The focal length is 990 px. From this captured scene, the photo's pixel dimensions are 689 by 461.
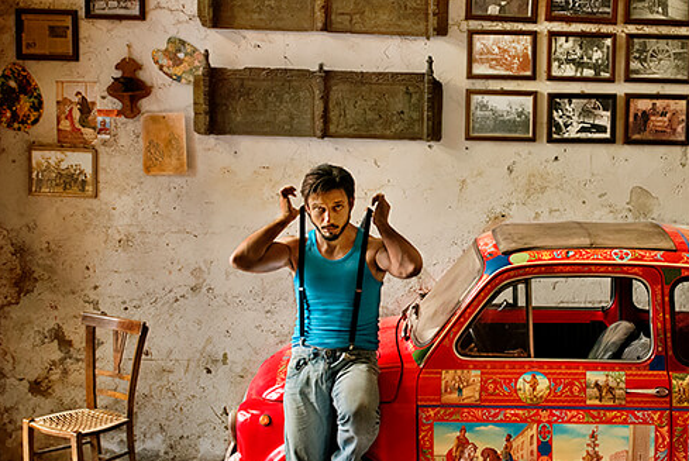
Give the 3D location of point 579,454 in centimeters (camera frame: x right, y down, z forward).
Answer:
(107, 103, 438)

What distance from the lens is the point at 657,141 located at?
6.26 m

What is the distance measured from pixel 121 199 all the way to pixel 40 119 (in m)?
0.70

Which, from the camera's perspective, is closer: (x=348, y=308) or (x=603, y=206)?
(x=348, y=308)

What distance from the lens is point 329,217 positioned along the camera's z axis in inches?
175

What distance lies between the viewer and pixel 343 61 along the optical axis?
6411mm

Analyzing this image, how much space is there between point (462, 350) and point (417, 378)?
247 mm

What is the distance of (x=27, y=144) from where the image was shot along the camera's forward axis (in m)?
6.64

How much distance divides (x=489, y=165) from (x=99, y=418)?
9.12ft

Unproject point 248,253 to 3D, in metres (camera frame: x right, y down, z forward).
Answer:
(-0.41, 0.10, 4.55)

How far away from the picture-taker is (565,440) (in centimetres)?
439

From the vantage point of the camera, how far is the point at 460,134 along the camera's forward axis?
21.0 feet

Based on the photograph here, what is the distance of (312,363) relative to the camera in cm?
443

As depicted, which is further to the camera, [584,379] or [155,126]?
[155,126]

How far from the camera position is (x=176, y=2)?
6.50 meters

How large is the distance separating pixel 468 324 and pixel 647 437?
97 centimetres

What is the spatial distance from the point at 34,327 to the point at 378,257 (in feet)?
10.0

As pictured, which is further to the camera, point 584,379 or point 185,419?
point 185,419

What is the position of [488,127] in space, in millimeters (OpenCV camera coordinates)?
(940, -670, 6362)

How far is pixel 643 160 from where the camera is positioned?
6292 mm

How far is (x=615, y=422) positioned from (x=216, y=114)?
3.34 metres
